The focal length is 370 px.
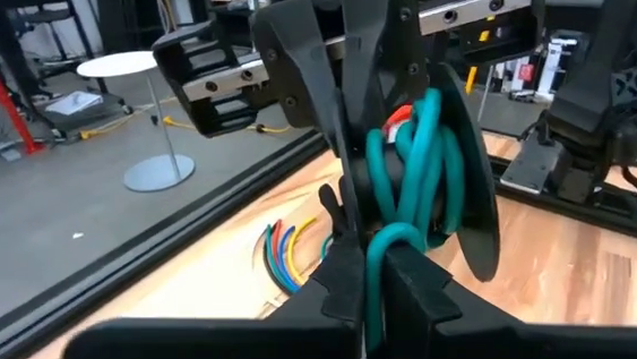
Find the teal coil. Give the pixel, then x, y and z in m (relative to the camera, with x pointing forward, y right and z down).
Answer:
(375, 270), at (0.087, 0.014, 0.022)

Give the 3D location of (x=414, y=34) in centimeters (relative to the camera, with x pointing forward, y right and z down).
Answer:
(15.8, 4.2, -6.2)

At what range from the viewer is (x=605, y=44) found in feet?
1.182

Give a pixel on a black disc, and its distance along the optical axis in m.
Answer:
(474, 216), 0.111 m

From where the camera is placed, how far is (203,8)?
16.543ft

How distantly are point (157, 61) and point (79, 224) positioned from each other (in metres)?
2.066

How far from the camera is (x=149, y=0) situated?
4398 millimetres

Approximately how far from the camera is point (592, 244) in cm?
41.5

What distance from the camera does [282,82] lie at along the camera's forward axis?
173 millimetres

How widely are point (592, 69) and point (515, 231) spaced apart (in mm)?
195

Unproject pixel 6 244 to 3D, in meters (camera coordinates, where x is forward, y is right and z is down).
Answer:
(1.782, -1.512, 0.313)

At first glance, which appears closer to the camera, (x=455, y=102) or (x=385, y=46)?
(x=455, y=102)

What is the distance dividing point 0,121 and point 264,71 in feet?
11.378

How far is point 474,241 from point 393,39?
9.3cm

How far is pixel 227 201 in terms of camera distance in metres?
0.497

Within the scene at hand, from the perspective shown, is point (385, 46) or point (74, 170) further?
point (74, 170)

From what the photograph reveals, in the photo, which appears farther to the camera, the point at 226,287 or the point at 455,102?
the point at 226,287

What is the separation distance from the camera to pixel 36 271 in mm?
1611

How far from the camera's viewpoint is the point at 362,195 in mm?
109
